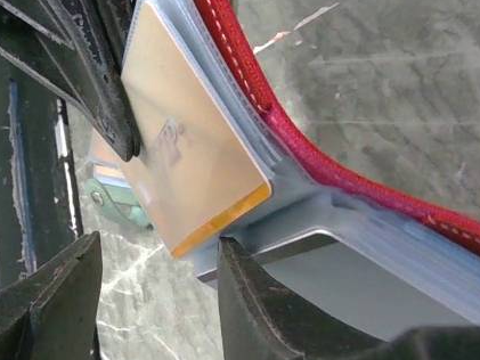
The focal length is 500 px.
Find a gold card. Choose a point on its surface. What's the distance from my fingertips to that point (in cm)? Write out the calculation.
Where the fingertips would meet: at (156, 247), depth ≈ 14.9 cm
Gold card: at (195, 176), depth ≈ 13.2 cm
Ahead = object depth − fingertip depth = 13.2 − 14.9 = -1.7 cm
Right of the fingertips ≈ 1.1 cm
Down from the fingertips ≈ -2.1 cm
Total distance = √(ahead² + right² + down²) = √((-1.7)² + 1.1² + (-2.1)²) = 2.9 cm
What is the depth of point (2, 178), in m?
0.44
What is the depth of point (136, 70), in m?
0.14
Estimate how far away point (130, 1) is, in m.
0.15
